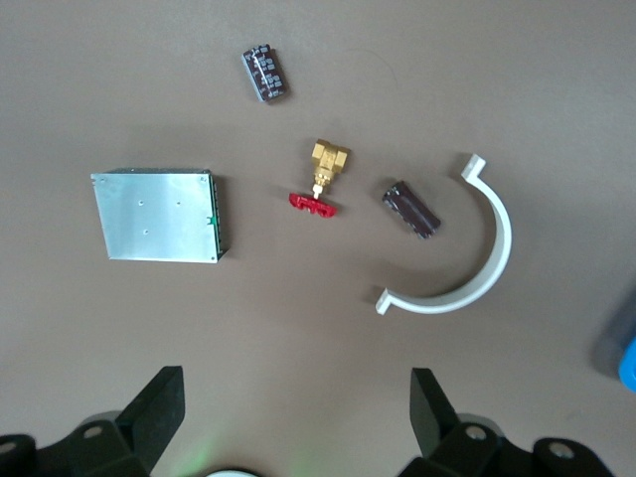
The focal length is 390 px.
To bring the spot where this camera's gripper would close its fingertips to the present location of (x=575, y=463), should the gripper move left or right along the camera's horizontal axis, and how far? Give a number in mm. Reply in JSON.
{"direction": "right", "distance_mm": 71}

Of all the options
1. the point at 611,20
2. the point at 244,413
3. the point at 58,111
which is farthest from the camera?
the point at 244,413

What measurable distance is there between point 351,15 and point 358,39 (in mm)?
22

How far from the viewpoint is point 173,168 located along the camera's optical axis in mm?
431

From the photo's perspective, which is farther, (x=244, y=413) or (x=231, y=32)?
(x=244, y=413)

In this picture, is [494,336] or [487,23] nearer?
[487,23]

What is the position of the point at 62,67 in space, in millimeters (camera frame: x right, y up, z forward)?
(-274, 186, 404)

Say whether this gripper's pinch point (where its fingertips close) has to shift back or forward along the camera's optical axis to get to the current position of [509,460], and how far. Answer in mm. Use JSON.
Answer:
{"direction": "back", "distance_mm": 65}

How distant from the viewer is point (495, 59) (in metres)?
0.364

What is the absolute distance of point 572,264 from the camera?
425 millimetres

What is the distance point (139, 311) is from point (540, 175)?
1.648 feet

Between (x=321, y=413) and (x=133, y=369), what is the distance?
10.63 inches

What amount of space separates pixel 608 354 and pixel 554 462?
47.4 centimetres

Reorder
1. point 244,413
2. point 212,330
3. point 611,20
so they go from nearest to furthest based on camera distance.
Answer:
point 611,20 → point 212,330 → point 244,413

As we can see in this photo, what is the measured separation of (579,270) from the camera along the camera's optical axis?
426 millimetres

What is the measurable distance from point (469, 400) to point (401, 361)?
0.108 meters

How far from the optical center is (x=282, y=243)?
0.451 metres

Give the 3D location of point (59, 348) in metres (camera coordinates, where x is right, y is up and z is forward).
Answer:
(-0.368, -0.148, 0.536)

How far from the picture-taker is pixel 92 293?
1.637 ft

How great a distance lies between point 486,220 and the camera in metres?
0.417

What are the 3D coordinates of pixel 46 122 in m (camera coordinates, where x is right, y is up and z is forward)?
(-0.307, 0.134, 0.426)

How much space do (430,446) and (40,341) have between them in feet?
1.966

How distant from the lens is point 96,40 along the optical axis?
391mm

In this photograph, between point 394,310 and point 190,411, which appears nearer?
point 394,310

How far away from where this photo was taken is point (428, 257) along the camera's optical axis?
1.440 ft

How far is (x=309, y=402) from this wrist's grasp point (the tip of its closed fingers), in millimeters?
396

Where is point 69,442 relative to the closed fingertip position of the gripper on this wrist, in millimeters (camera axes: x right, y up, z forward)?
(-57, 9, -63)
